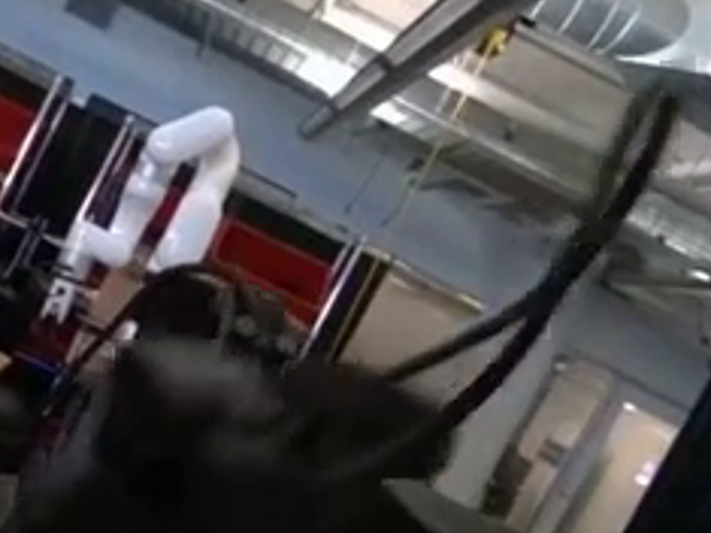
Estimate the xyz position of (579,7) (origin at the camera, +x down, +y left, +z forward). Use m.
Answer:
(-0.848, -0.709, 3.594)

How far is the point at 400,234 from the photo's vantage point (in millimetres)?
4935

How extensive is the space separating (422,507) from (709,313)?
5454 millimetres

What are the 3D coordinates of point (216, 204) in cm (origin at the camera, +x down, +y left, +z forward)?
(-14.0, 31.2, 220.3)

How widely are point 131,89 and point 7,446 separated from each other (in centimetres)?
452.3

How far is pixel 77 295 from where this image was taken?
229.1 cm

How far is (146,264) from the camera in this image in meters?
2.218

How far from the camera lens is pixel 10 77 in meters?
4.174

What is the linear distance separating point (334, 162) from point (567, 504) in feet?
6.507

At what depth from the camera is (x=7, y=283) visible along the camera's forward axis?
10.937ft

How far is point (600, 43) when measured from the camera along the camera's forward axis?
12.056 ft

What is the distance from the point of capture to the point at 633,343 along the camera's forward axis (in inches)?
202.82

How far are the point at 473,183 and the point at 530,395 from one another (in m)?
1.063

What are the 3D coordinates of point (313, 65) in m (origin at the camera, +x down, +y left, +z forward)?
(-0.934, 0.215, 4.746)

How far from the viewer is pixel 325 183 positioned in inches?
191.63

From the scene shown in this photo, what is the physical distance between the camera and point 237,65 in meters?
4.803
